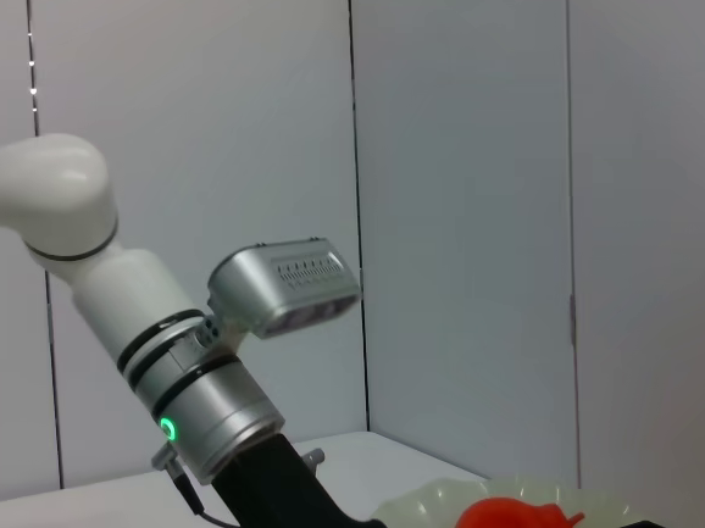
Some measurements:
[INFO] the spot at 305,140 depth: 0.99 m
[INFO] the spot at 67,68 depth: 0.85 m
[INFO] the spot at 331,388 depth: 1.02 m
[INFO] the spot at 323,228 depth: 1.00 m
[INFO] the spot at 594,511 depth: 0.58 m
